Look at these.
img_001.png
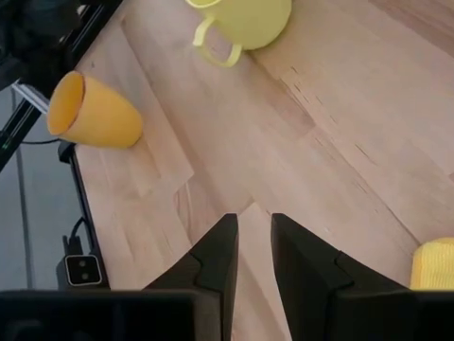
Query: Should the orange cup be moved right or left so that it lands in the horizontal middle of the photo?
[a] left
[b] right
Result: [b] right
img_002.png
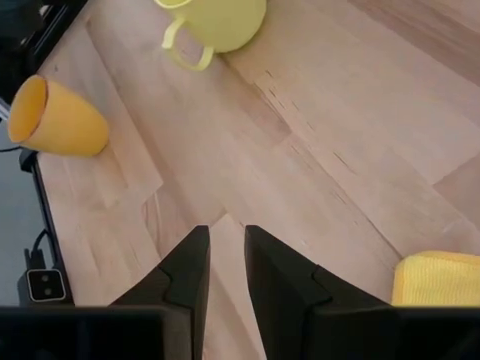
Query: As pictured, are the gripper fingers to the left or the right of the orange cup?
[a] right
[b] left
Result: [a] right
